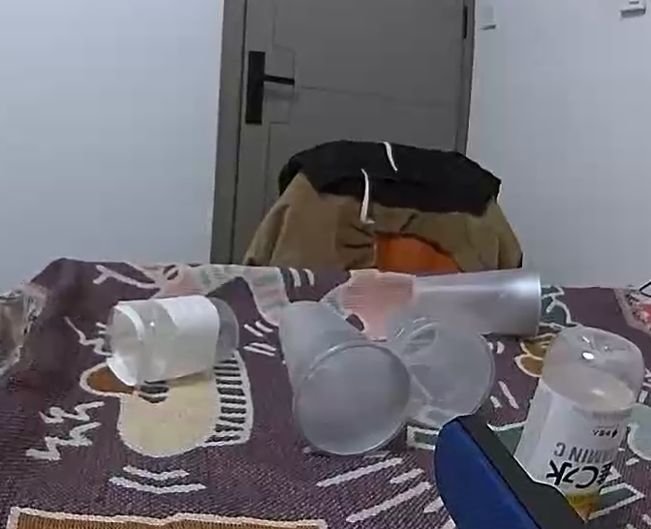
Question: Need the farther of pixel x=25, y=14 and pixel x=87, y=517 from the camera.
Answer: Pixel x=25, y=14 is the more distant one.

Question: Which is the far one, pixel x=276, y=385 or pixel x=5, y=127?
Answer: I think pixel x=5, y=127.

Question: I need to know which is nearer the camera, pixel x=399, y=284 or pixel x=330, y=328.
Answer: pixel x=330, y=328

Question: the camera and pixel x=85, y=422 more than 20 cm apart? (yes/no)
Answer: Yes

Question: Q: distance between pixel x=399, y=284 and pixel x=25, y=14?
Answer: The distance is about 151.2 cm.

